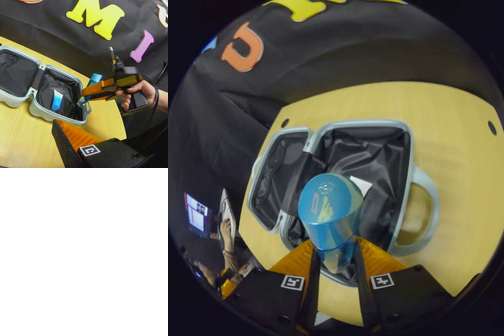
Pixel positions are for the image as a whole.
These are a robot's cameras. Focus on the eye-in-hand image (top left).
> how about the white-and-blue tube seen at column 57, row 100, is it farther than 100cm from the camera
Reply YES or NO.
NO
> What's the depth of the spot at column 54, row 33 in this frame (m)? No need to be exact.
0.63m
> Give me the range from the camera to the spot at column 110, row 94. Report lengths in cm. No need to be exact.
34cm
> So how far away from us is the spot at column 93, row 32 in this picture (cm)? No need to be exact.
68cm
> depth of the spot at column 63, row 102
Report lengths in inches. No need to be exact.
18in
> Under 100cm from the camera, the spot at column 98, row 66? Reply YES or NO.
YES
